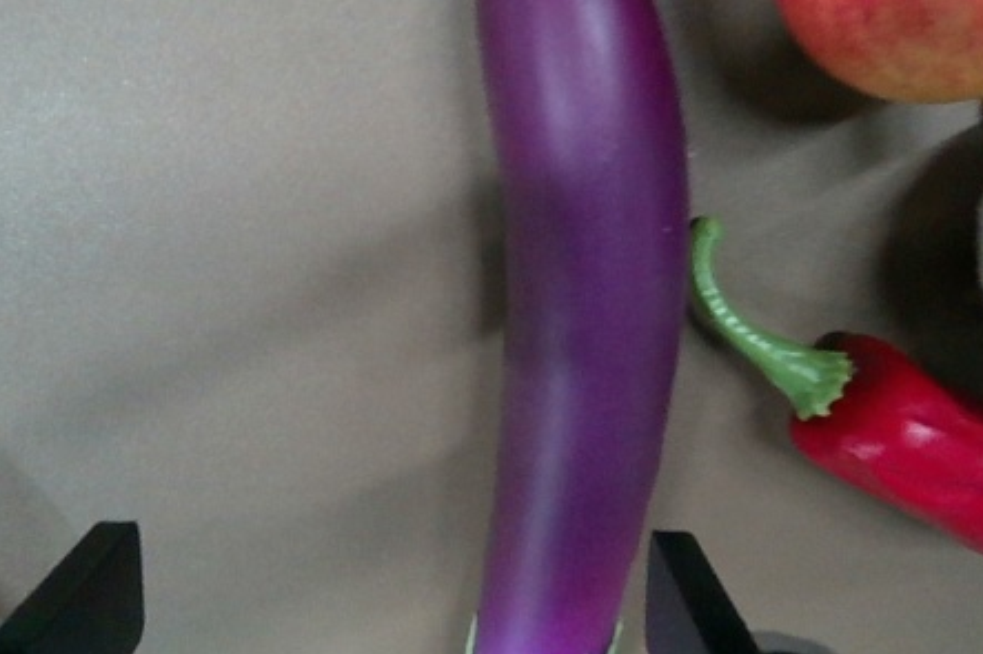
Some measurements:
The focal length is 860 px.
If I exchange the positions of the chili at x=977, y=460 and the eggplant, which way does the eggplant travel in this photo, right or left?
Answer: right
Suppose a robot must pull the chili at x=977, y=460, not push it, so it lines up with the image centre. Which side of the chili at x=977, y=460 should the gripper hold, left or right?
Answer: left
